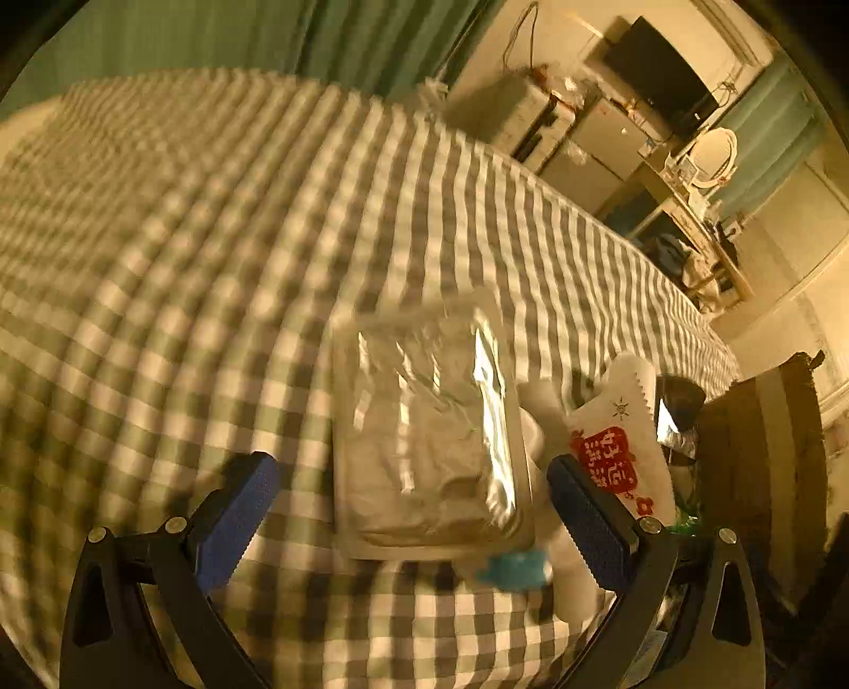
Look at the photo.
[request] What gripper opening do I need for the silvery foil packet?
[reply] Roughly 2.5 inches
[request] Using depth, how far is the checkered cloth at x=190, y=226 from the silvery foil packet at x=429, y=448?
[reply] Roughly 5.7 inches
[request] At what distance from the camera does the checkered cloth appear?
[reply] Roughly 4.7 inches
